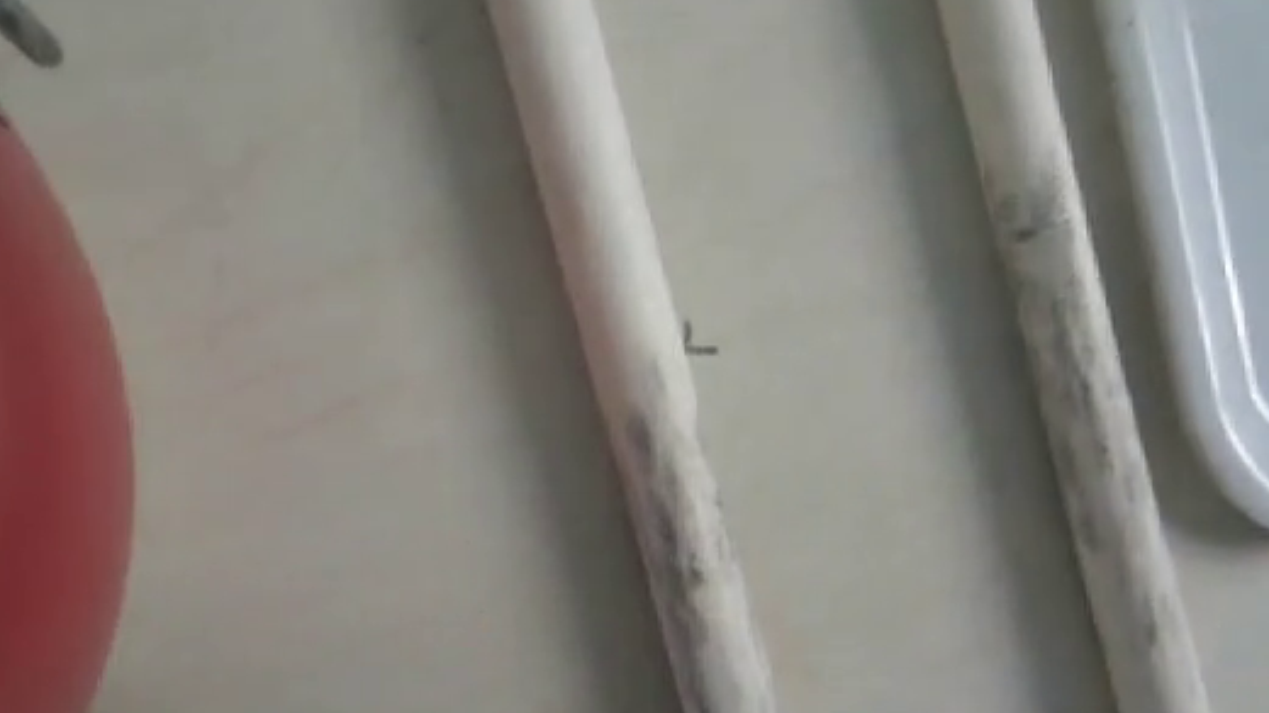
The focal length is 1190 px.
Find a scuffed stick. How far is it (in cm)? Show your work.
Pixel: (541, 3)
Endpoints: (646, 560), (726, 538)
Span in the image = √((726 - 646)² + (560 - 538)²) = 83 px
Physical span ≈ 1.2 cm
Depth = focal length · physical span / span in the image = 1190 · 1.2 / 83 = 17.2 cm
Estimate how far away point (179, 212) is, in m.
0.16
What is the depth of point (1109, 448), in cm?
18.8
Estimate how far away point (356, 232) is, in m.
0.17
